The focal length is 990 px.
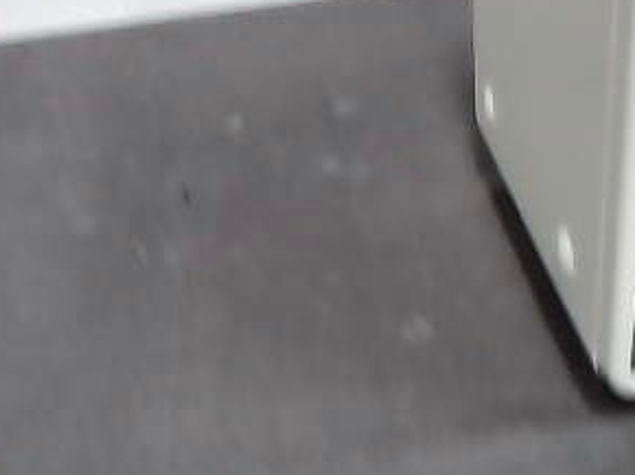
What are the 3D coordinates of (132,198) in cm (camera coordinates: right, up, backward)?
(-9.5, 2.0, -52.4)

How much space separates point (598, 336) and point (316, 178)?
9.15 inches

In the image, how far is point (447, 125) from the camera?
0.549m

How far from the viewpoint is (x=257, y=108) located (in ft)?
1.968

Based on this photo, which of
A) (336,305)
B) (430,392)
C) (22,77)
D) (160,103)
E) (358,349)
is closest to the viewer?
(430,392)

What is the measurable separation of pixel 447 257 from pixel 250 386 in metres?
0.114

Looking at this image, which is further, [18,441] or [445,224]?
[445,224]

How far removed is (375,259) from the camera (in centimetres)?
44.7

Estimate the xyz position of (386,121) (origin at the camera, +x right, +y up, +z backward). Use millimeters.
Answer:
(39, 65, -564)

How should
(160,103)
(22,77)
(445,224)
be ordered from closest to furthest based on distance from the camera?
(445,224), (160,103), (22,77)

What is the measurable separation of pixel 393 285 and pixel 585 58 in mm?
163

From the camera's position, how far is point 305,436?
35.4 cm

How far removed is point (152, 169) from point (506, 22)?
23.2 cm

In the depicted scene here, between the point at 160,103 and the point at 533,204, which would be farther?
the point at 160,103

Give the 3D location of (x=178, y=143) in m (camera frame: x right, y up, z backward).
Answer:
(-0.078, 0.052, -0.572)

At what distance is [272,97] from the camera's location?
610 mm

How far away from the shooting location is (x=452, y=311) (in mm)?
406

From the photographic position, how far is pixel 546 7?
324 mm

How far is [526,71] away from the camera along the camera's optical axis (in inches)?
14.41

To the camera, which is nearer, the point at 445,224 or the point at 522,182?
the point at 522,182

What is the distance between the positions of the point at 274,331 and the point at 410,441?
0.089m

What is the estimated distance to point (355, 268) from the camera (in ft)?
1.452

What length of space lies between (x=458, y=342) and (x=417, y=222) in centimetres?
9.4
